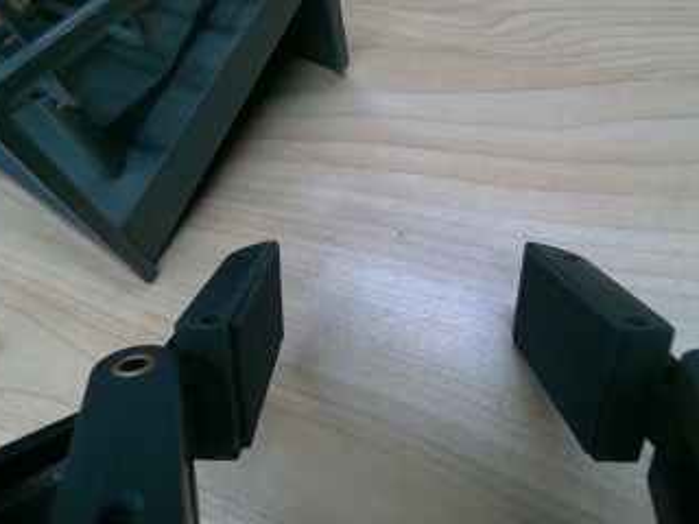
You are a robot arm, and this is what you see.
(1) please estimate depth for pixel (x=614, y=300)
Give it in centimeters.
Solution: ~7.0 cm
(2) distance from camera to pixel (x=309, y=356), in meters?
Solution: ~0.113 m
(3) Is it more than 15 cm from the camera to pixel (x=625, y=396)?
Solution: No
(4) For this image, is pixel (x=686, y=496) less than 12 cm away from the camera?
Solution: Yes
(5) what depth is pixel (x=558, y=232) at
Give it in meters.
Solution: ~0.119 m
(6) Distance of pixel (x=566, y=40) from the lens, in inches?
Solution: ~6.0 in
